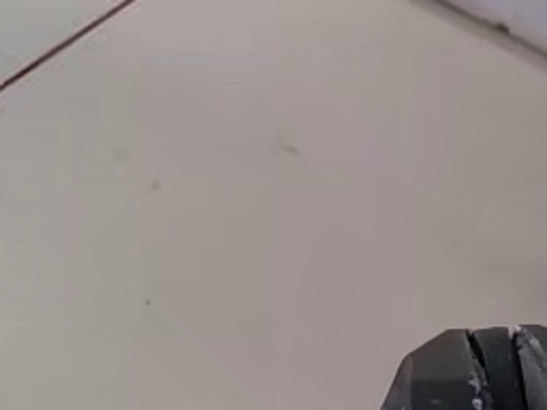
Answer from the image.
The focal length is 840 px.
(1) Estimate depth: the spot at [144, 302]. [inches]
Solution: Roughly 7 inches
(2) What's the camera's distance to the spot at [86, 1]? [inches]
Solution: Roughly 10 inches
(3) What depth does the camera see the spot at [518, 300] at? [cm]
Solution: Roughly 20 centimeters
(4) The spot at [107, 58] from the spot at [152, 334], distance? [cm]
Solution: Roughly 9 centimeters
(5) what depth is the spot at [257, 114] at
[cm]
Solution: Roughly 23 centimeters
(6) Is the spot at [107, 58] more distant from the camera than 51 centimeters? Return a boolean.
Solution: False
